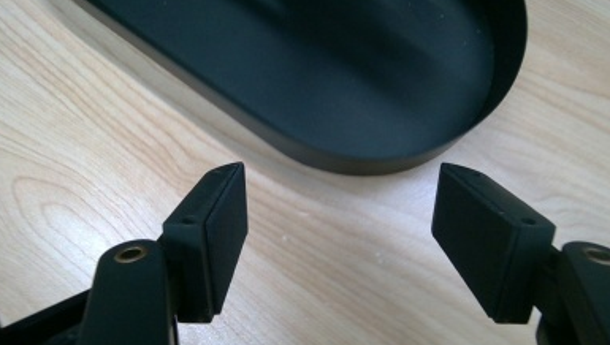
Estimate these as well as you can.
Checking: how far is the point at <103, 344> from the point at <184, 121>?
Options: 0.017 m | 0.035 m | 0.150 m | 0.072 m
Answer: 0.150 m
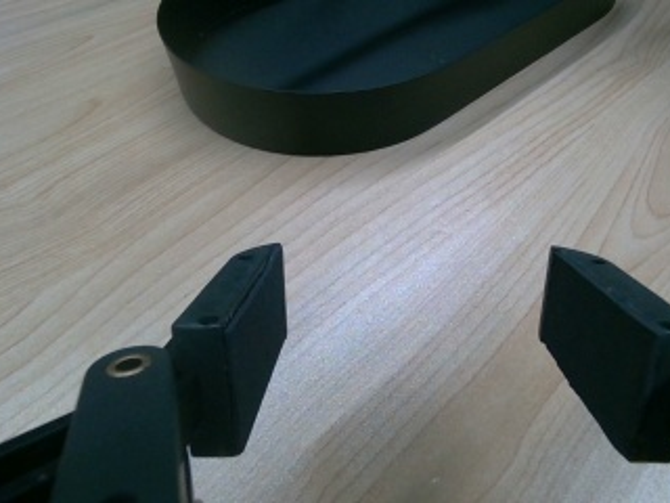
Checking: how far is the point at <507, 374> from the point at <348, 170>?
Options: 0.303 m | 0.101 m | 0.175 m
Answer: 0.101 m
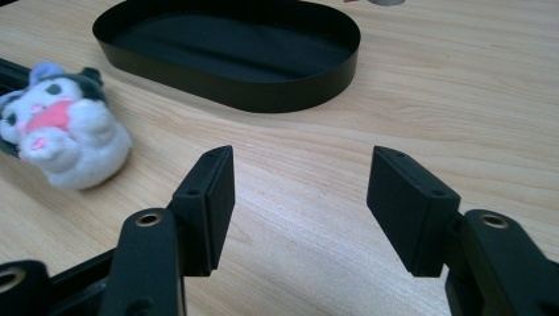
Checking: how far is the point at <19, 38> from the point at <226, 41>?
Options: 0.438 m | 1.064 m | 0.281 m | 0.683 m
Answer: 0.281 m
